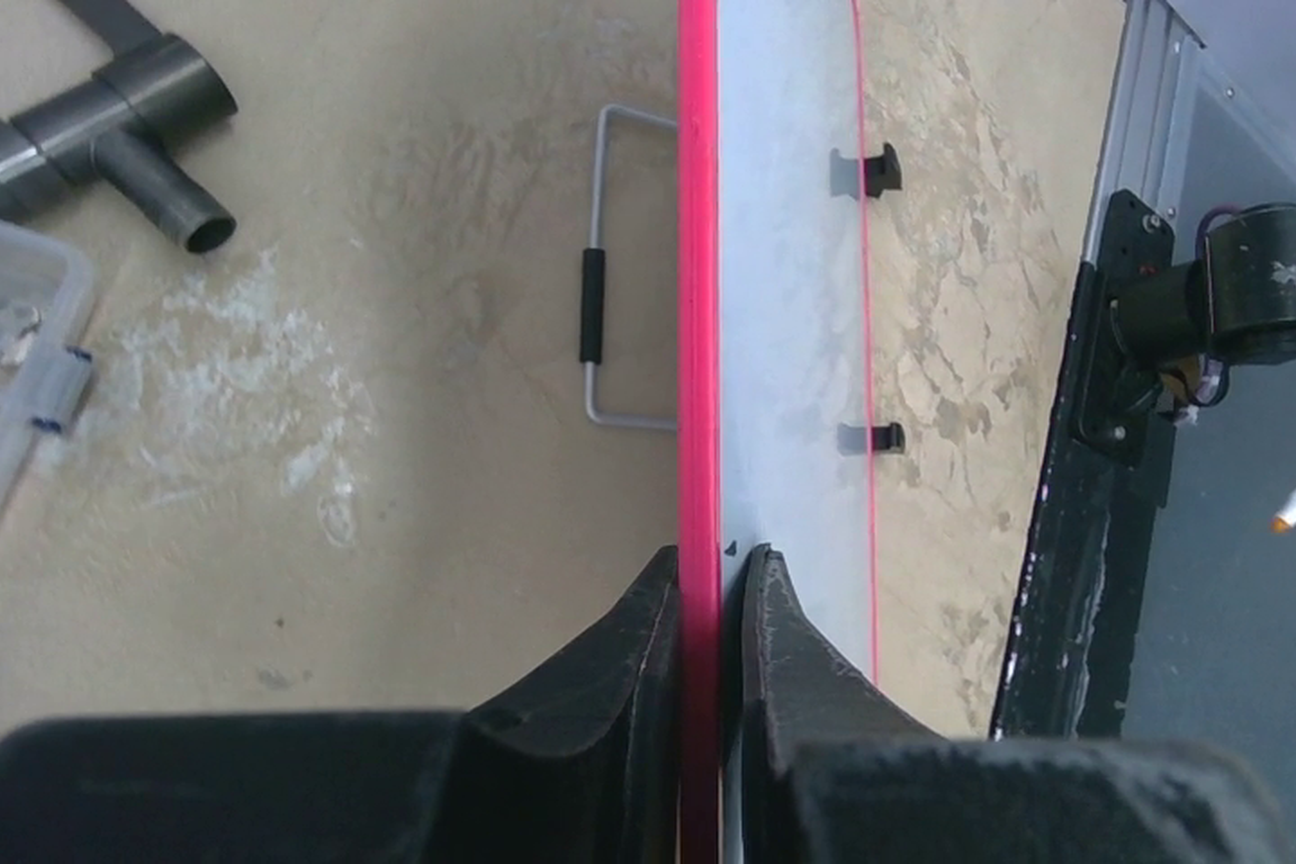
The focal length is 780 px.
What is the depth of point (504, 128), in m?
0.344
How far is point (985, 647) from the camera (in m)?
0.468
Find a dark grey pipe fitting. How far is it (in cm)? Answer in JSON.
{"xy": [105, 130], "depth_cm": 25.2}
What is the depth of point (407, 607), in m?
0.305
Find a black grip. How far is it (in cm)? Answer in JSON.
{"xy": [593, 274], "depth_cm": 35.4}
